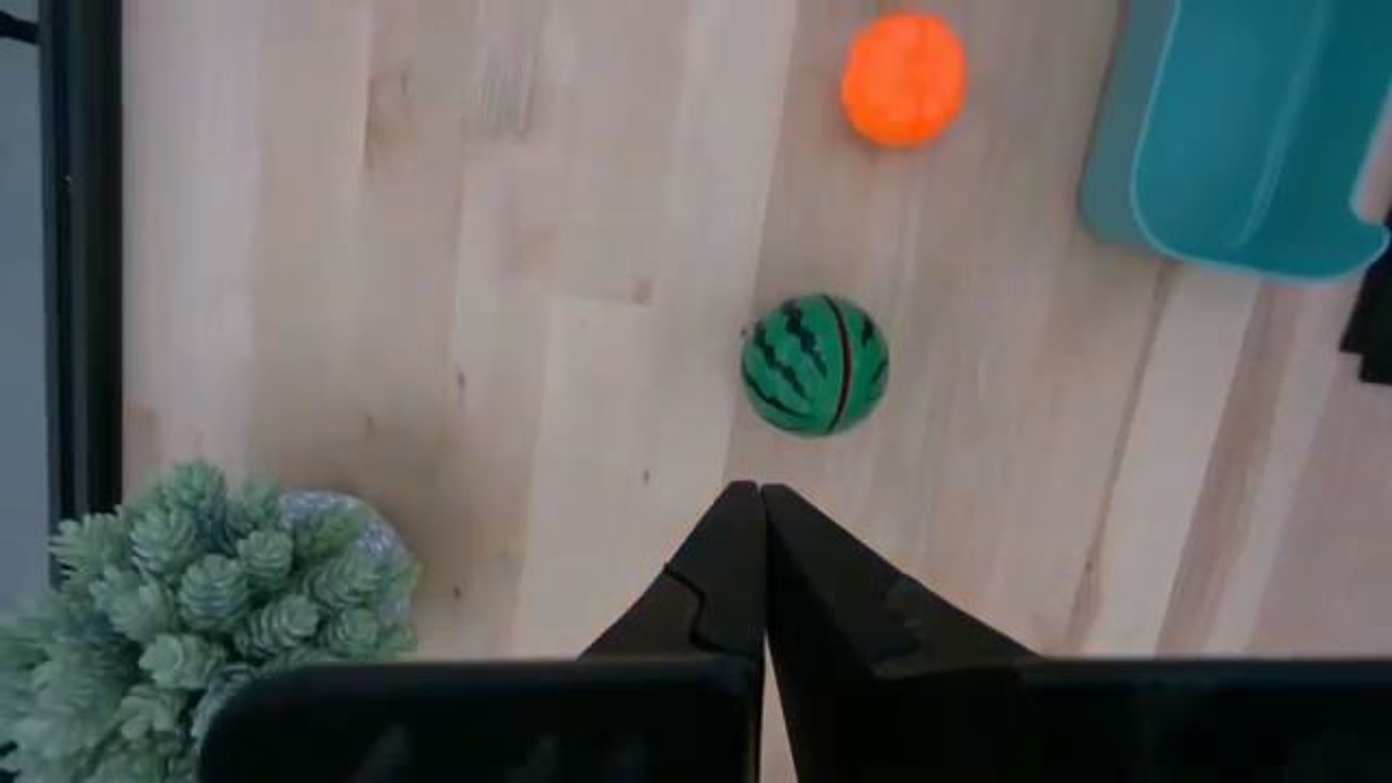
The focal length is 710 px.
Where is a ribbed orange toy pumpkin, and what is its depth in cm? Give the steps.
Pixel: (905, 72)
Endpoints: (844, 80), (966, 80)
Span in pixels = 966 - 844 = 122 px
Physical span: about 4.9 cm
Distance = focal length * physical span / span in pixels = 710 * 4.9 / 122 = 28.5 cm
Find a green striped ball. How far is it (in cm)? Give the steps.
Pixel: (814, 362)
Endpoints: (742, 366), (888, 366)
Span in pixels = 888 - 742 = 146 px
Physical span: about 5.9 cm
Distance = focal length * physical span / span in pixels = 710 * 5.9 / 146 = 28.7 cm
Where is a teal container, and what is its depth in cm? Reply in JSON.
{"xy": [1245, 98], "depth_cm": 31.3}
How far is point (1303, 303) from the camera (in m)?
0.331
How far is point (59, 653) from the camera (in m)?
0.231
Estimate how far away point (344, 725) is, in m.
0.035
